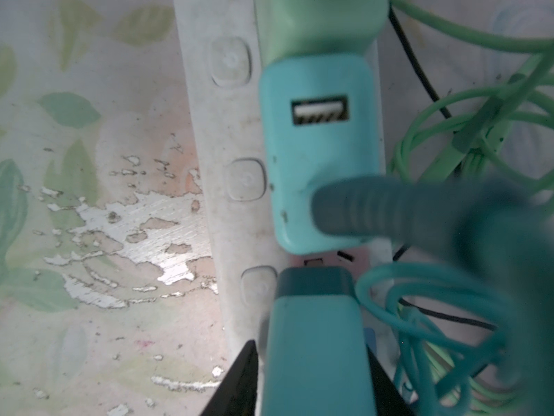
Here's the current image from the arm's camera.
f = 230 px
Taking depth into account, the point at (526, 183) and the point at (257, 252) are 15.5 cm apart.
The point at (176, 170) is at a depth of 12.9 cm.
When the point at (257, 252) and the point at (175, 239) are compared by camera distance, the farther is the point at (175, 239).
